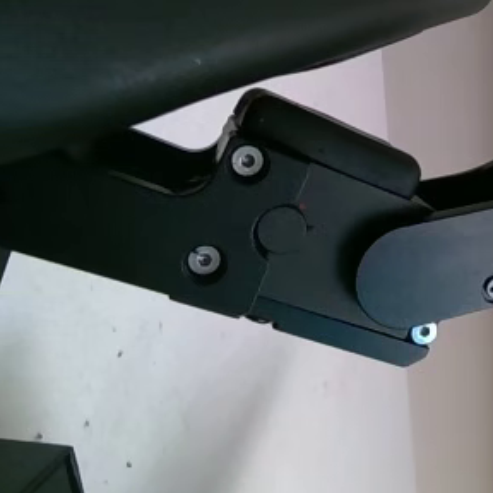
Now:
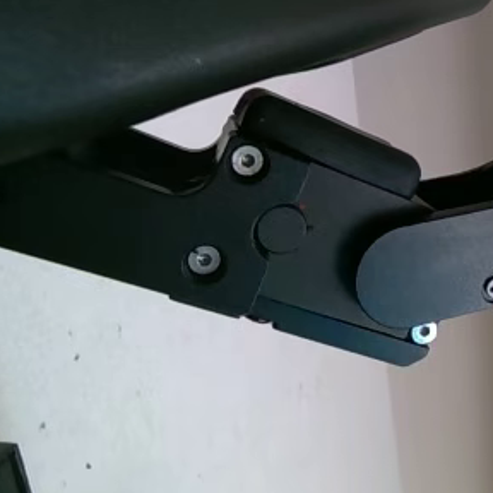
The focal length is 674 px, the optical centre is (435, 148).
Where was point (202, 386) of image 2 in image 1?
[235, 384]
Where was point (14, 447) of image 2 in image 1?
[69, 450]
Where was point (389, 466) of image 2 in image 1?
[403, 465]
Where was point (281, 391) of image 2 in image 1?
[307, 389]
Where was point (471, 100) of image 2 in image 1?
out of view
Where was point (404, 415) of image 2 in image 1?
[420, 413]
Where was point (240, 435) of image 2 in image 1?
[269, 434]
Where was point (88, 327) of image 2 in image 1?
[131, 324]
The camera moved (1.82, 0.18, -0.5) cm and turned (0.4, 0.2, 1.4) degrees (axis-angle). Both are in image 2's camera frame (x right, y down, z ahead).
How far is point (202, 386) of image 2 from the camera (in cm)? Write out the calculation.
In image 1: (235, 384)
Lens distortion: small
With the camera's turn undone = (235, 384) rotated by (-0.4, -0.2, -1.4) degrees = (238, 394)
Disparity in x = 238 - 202 = 36 px
Pixels from centre = 238 - 435 = -197 px
Depth = (focal length · move right - pixels from centre · move ahead) / disparity = (674 · 1.82 - (-197) · (-0.5)) / 36 = (1226.68 - 98.5) / 36 = 1128.18 / 36 = 31.3 cm
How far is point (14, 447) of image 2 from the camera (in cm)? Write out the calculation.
In image 1: (69, 450)
Lens distortion: too large to triangulate
Estimated depth ≈ 17.7 cm
